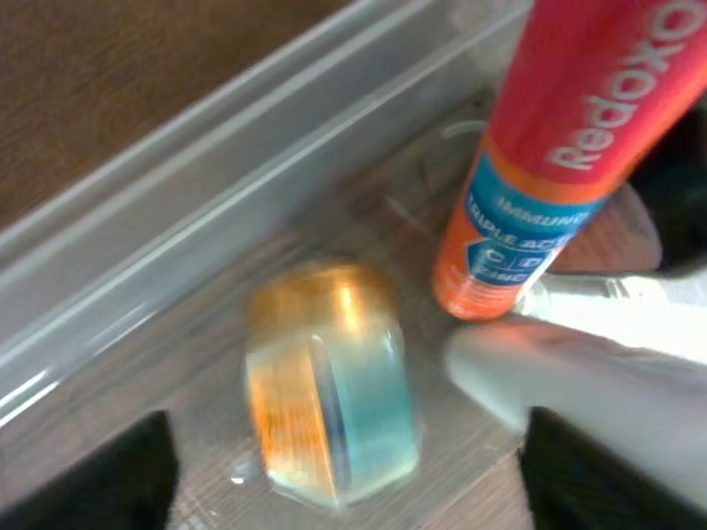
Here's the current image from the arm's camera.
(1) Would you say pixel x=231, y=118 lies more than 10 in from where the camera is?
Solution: Nope
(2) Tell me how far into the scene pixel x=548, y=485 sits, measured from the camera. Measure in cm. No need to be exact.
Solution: 8 cm
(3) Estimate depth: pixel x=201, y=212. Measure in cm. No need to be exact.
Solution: 16 cm
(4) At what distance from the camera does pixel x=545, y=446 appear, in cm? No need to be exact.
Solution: 8 cm
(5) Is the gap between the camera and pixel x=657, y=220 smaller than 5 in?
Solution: Yep
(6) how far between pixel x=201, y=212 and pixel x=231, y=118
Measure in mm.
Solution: 33 mm
